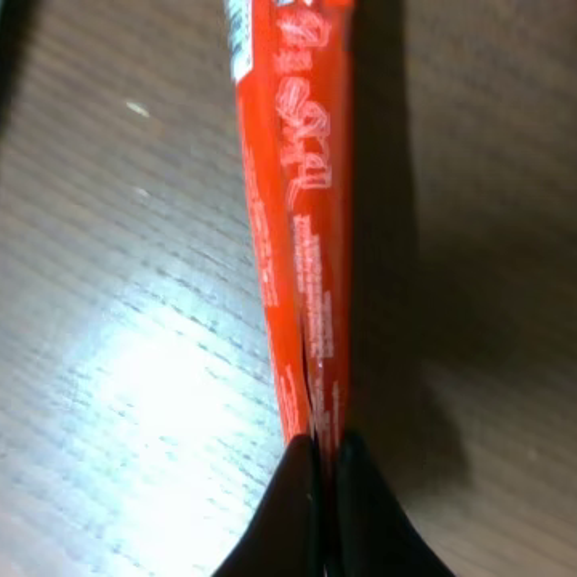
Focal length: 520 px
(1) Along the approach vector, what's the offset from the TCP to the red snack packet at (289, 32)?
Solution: About 3.3 centimeters.
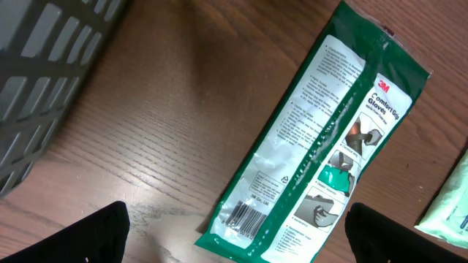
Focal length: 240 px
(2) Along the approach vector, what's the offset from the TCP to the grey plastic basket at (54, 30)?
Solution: About 5.2 centimeters.
